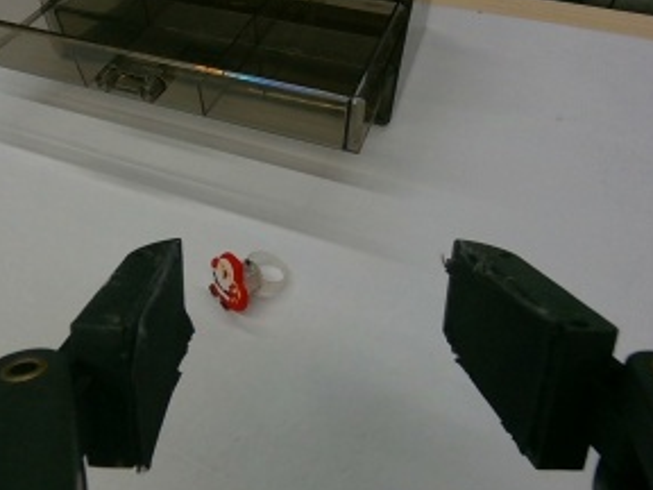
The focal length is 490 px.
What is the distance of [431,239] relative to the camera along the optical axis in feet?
0.798

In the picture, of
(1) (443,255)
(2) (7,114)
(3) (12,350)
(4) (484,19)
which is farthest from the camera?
(4) (484,19)

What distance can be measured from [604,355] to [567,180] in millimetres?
227

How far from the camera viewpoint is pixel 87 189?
0.813 ft

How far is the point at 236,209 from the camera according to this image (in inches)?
9.70

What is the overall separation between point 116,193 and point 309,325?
0.126m

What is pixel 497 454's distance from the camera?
0.593 ft

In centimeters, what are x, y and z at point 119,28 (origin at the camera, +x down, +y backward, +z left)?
(-13.1, -28.4, 12.5)

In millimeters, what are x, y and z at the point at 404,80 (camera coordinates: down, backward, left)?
(-107, -327, -50)

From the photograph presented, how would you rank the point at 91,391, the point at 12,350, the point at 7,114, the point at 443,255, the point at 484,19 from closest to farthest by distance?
the point at 91,391 < the point at 12,350 < the point at 443,255 < the point at 7,114 < the point at 484,19

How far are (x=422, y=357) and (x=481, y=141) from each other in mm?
146

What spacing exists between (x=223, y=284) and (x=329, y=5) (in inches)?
6.07

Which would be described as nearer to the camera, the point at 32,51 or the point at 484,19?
the point at 32,51

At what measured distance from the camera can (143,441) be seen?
7.1 centimetres

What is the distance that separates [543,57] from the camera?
352mm

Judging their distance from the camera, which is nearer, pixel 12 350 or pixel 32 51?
pixel 12 350

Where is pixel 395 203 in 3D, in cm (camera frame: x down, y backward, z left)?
(-2.1, -25.7, -3.5)

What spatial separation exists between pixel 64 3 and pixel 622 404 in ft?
1.140

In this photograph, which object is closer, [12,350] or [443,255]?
[12,350]

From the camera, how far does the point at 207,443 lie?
17.3cm

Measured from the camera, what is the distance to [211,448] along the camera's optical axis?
0.172 meters

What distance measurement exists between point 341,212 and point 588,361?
18.2 centimetres

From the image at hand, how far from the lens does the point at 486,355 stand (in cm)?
9.1
